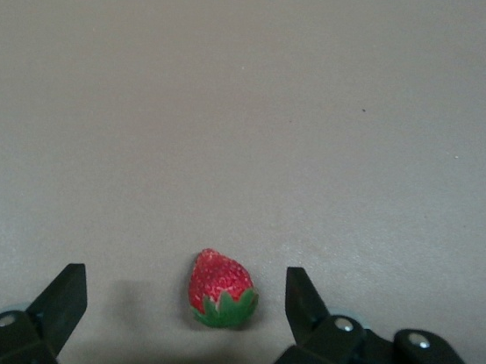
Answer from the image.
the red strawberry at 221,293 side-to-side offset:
Right: 0.016 m.
